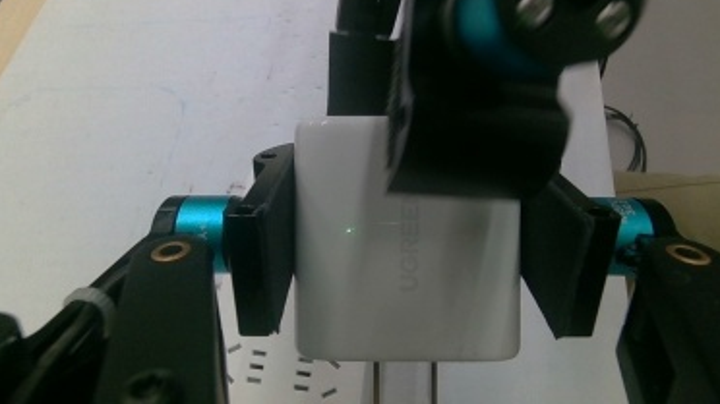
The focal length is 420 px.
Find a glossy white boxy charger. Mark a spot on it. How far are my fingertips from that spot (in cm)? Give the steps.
Where the fingertips would meet: pixel (399, 199), depth ≈ 11.4 cm
Glossy white boxy charger: pixel (407, 281), depth ≈ 9.0 cm
Forward = object depth - fingertip depth = 9.0 - 11.4 = -2.4 cm
Right of the fingertips ≈ 0.0 cm
Down from the fingertips ≈ 1.6 cm
Total distance = √(forward² + right² + down²) = √((-2.4)² + 0.0² + 1.6²) = 2.9 cm
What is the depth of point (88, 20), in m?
0.396
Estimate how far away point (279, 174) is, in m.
0.090
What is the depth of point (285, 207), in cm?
8.9
